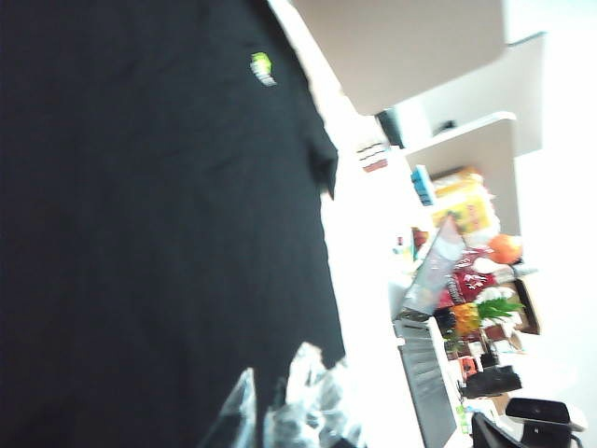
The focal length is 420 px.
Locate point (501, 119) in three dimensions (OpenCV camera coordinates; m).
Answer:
(0.458, -0.247, 1.001)

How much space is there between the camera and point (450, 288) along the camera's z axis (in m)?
0.996

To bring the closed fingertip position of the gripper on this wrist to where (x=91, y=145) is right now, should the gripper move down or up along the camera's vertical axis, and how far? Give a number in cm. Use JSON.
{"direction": "up", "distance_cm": 8.3}

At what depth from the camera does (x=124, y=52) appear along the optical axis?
0.930 feet

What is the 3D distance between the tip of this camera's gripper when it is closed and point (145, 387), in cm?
15.6

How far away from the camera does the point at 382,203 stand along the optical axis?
966 mm

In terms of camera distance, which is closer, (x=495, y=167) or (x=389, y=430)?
(x=389, y=430)

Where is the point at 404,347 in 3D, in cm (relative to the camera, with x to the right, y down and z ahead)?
(16.7, 20.9, 72.5)

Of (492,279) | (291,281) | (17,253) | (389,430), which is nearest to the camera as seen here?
(17,253)

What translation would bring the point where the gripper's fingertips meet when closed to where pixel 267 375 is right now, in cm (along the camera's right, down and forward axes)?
(-2.1, 8.0, 23.7)

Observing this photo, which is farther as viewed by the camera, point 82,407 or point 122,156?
point 122,156

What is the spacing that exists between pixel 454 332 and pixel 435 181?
0.403m

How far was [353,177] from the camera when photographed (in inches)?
31.15

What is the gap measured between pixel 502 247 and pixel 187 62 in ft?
3.316

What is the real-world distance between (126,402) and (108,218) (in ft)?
0.316

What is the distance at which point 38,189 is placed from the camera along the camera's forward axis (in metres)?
0.201

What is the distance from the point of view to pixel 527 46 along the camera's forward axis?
1.154m

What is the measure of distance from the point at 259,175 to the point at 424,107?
3.403 feet

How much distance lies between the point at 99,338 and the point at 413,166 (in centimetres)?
100.8

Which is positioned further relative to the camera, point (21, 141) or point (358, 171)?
point (358, 171)

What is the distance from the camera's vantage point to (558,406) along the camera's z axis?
0.453 m

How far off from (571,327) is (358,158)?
1.594 meters

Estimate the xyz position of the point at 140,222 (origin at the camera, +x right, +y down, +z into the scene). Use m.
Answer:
(-0.100, -0.002, 0.256)

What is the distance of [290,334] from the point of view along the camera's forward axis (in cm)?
38.6

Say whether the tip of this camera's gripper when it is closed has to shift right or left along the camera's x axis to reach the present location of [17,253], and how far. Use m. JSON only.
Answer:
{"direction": "left", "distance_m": 0.115}

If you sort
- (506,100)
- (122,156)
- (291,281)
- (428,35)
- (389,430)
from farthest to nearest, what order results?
1. (506,100)
2. (428,35)
3. (389,430)
4. (291,281)
5. (122,156)

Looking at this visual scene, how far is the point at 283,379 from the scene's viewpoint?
351 mm
